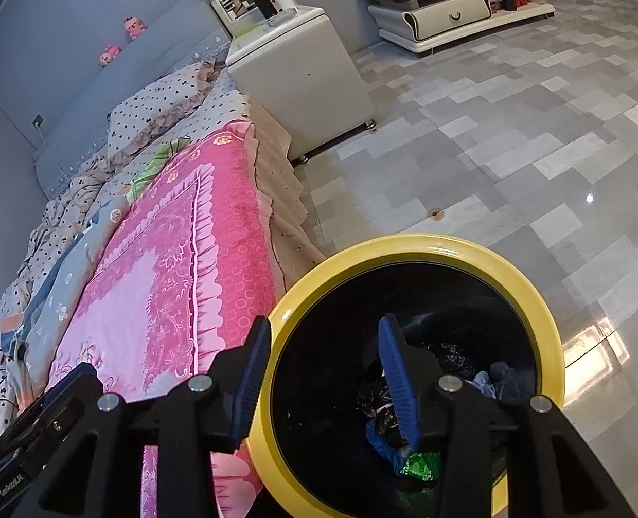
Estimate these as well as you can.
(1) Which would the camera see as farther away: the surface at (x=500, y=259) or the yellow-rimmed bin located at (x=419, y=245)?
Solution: The yellow-rimmed bin located at (x=419, y=245).
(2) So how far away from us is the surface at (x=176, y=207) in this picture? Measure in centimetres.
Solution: 63.8cm.
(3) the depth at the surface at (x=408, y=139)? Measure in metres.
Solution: 1.200m.
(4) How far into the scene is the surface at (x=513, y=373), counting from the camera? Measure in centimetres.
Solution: 23.2cm.
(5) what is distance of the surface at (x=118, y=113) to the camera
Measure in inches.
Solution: 59.7in.
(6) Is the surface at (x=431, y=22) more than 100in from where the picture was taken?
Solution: Nope.
